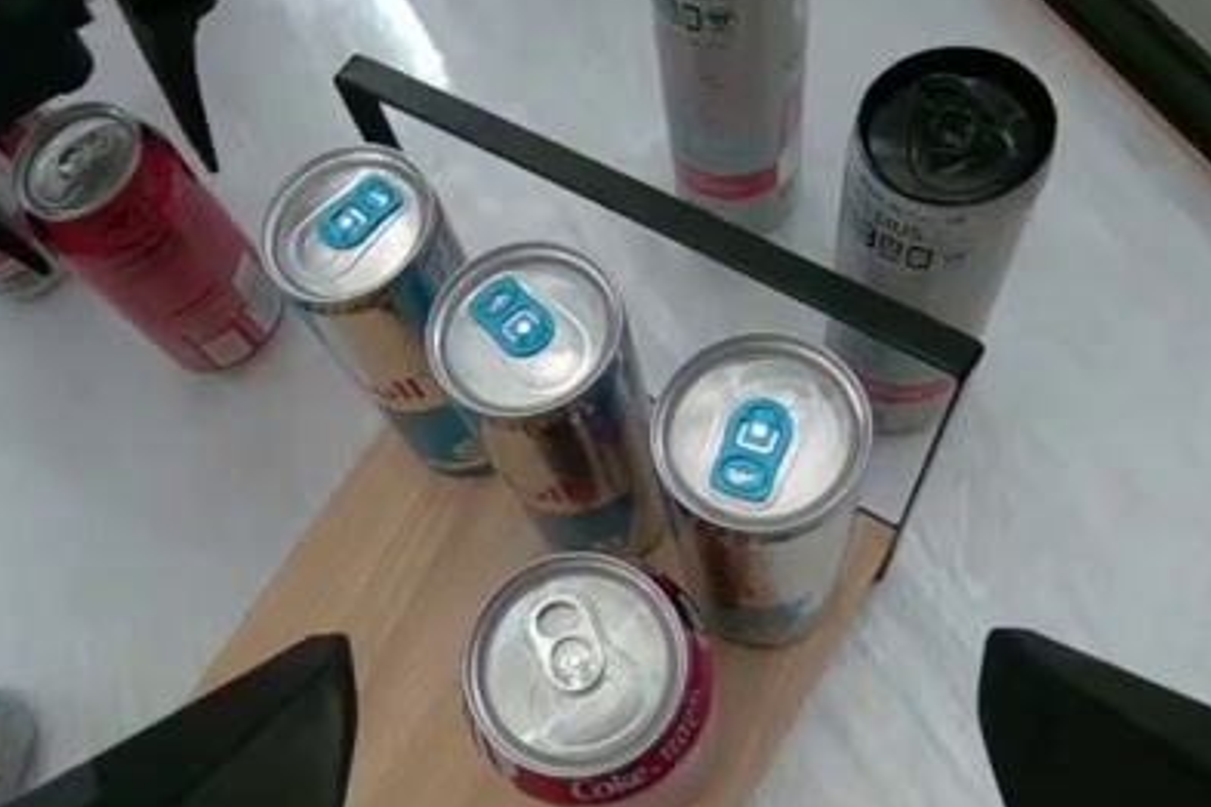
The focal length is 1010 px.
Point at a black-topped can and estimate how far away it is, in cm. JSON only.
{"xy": [950, 155], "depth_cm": 28.3}
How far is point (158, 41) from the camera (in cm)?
35.9
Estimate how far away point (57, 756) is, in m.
0.438
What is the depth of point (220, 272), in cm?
43.6
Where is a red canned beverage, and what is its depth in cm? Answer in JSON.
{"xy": [140, 232], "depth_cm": 39.1}
